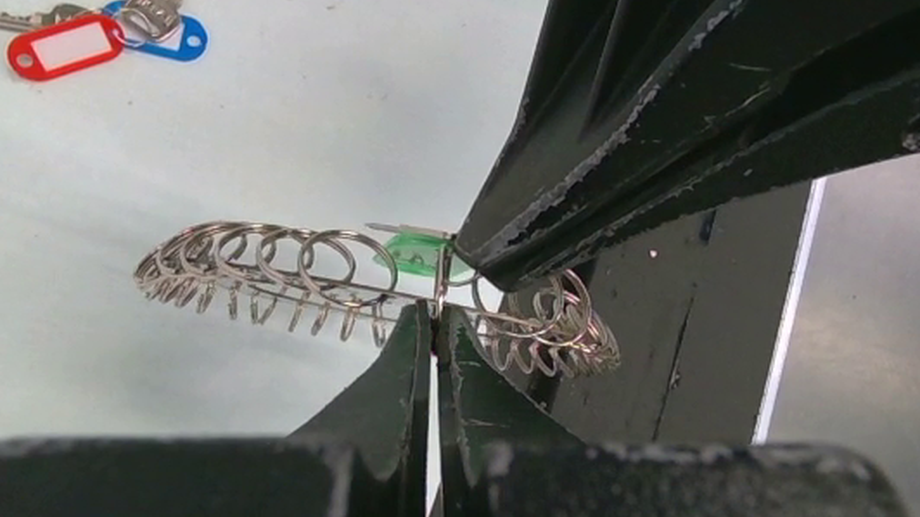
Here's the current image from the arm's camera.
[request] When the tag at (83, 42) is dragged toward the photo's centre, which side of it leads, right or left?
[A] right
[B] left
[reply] A
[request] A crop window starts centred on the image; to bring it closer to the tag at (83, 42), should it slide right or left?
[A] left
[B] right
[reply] A
